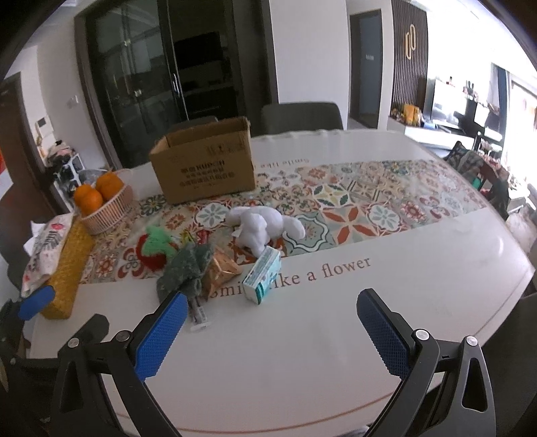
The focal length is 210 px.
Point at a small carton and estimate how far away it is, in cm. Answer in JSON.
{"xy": [256, 284], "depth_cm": 26.2}
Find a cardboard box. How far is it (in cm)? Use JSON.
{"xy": [202, 161], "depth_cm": 41.4}
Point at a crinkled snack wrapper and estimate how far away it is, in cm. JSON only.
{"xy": [222, 269], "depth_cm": 31.1}
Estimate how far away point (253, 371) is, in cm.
22.5
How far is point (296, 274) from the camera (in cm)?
32.6
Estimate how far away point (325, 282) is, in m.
0.310
